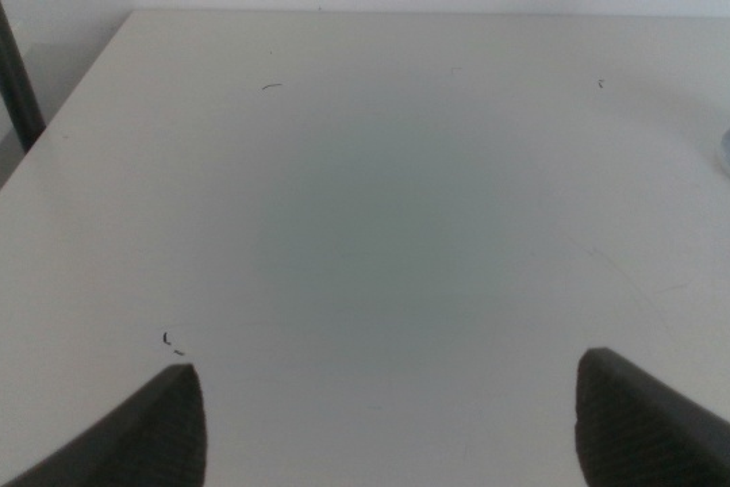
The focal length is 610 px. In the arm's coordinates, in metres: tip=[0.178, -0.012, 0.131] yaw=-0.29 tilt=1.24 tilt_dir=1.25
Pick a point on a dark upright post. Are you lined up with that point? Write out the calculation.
Dark upright post: pixel (2, 68)
Where the gripper would land, going straight down: below the picture
Gap right in the picture ≈ -0.223 m
Gap up in the picture ≈ 0.282 m
Picture right, in the arm's axes = (cos(yaw), sin(yaw)) = (cos(-0.29), sin(-0.29)) = (0.958, -0.286)
Picture up, in the arm's axes = (-sin(yaw), cos(yaw)) = (0.286, 0.958)
Move = gap right · picture right + gap up · picture up = -0.223 · (0.958, -0.286) + 0.282 · (0.286, 0.958) = (-0.133, 0.334) m
Goal = tip + move = (0.178, -0.012) + (-0.133, 0.334) = (0.045, 0.322) m
Length of the move = √((-0.133)² + 0.334²) = 0.360 m
Lined up (within 0.02 m)? 0.360 ≥ 0.02, so no
